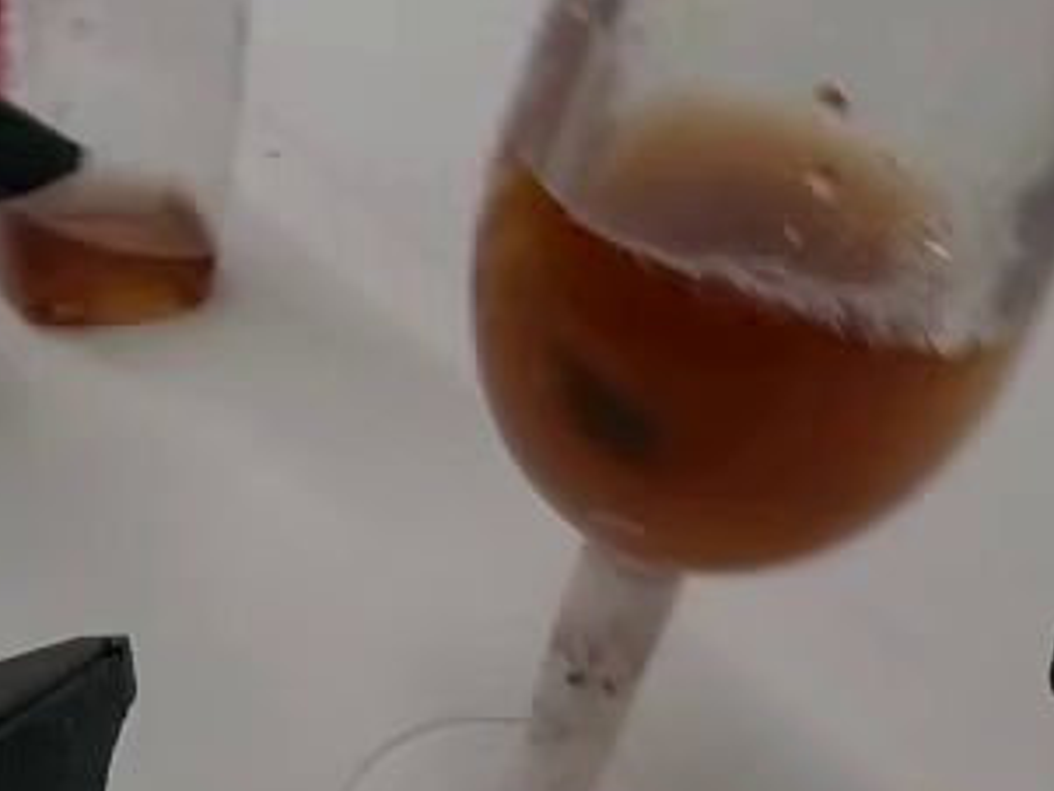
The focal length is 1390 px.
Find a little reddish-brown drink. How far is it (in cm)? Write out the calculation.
Location: (723, 355)
Edges: (499, 415), (946, 252)
Size in pixels = √((946 - 499)² + (415 - 252)²) = 476 px
True size ≈ 5.8 cm
Depth = focal length · true size / size in pixels = 1390 · 5.8 / 476 = 16.9 cm
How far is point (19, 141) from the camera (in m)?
0.306
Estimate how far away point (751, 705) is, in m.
0.289
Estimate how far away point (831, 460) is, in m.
0.165
